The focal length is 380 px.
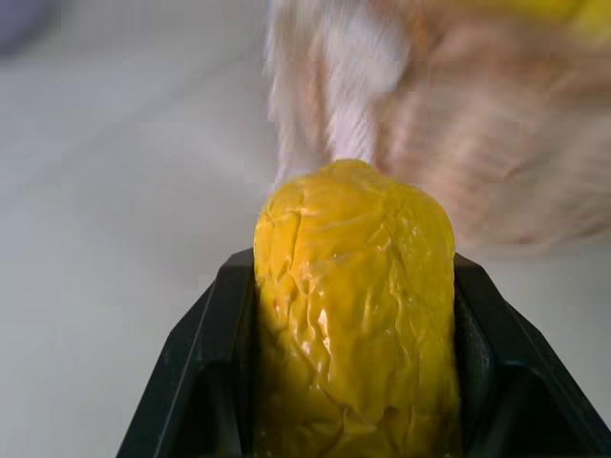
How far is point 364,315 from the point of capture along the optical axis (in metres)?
0.06

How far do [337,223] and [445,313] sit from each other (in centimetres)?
2.5

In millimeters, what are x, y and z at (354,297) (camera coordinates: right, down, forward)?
(8, 11, 62)

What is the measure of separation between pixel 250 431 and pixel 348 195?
0.153ft

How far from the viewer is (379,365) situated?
0.196ft

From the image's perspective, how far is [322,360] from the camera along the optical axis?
0.06m

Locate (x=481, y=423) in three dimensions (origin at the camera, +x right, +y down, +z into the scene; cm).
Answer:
(2.9, 3.2, 6.1)

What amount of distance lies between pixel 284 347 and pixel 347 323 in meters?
0.01

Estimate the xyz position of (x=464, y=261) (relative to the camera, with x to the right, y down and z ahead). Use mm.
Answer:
(34, 7, 81)

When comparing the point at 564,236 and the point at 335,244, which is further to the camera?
the point at 564,236

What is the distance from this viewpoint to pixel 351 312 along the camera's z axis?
6.1 centimetres

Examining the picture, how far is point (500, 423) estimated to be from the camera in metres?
0.06

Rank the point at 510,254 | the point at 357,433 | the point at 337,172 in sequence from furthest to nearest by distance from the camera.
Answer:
the point at 510,254 > the point at 337,172 > the point at 357,433

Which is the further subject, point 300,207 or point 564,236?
point 564,236

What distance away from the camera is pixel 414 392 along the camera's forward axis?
2.40 inches

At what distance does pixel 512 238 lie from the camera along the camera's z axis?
160 mm

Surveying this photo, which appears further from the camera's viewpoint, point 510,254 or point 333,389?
point 510,254

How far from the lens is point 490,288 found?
0.07m

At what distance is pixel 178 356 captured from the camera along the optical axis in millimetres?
61

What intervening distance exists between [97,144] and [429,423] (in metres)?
0.22

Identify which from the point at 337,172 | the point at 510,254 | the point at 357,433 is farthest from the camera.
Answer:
the point at 510,254

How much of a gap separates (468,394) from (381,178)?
44mm
